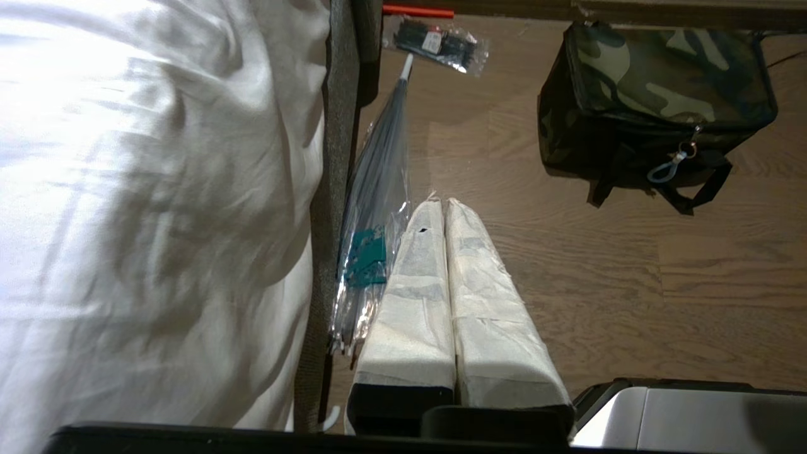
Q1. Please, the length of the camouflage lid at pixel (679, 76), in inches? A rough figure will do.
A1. Looks like 12 inches.

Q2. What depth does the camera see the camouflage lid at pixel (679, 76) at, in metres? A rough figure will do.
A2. Maybe 0.65 metres.

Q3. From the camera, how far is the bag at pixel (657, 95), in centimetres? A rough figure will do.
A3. I'd say 64 centimetres.

